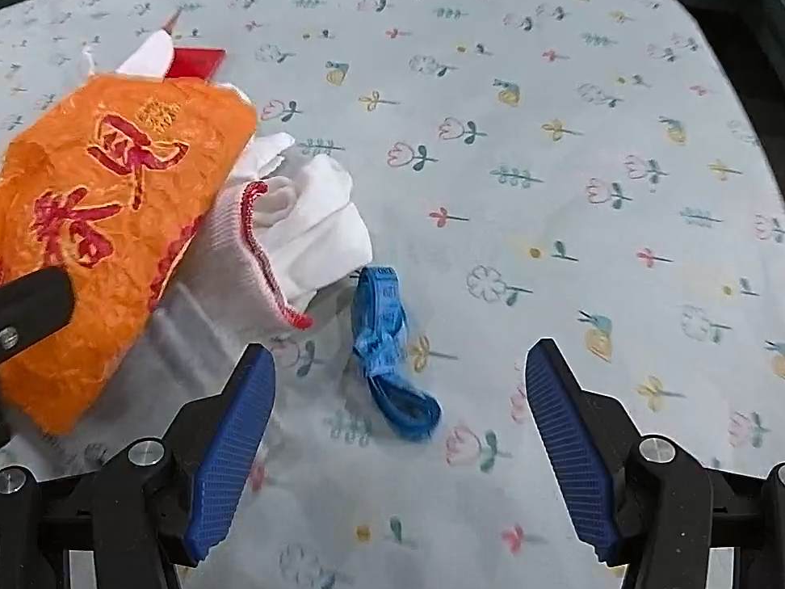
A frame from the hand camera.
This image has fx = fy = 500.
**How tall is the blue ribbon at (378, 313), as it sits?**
Its top is 0.016m up.

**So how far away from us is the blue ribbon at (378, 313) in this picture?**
Looks like 0.184m.

